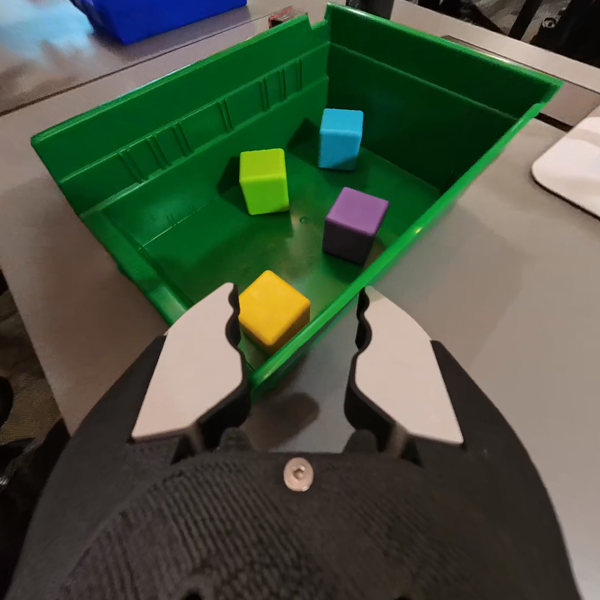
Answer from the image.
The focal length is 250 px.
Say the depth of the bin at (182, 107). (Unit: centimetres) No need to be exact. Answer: ~20 centimetres
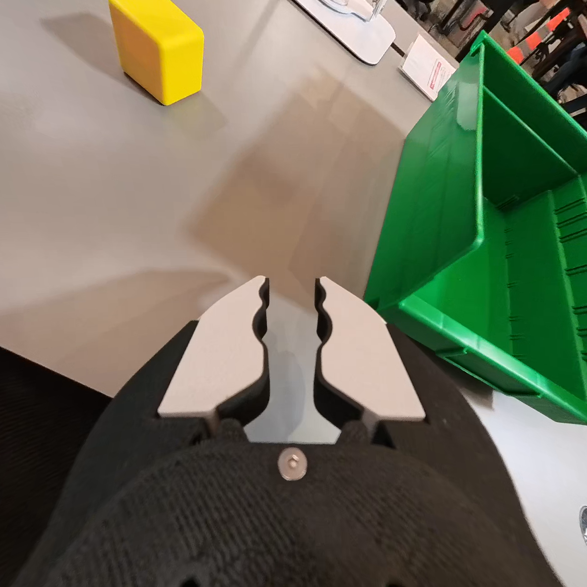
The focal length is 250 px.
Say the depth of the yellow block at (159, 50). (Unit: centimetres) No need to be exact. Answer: ~16 centimetres
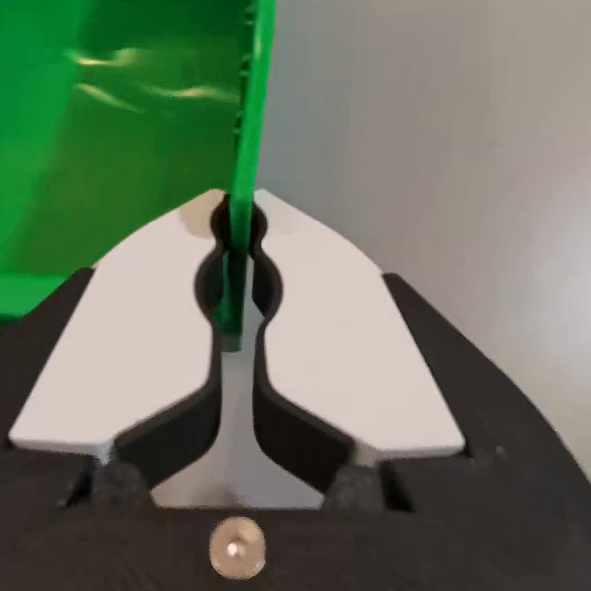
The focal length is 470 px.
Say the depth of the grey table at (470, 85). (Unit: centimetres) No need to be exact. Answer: ~24 centimetres
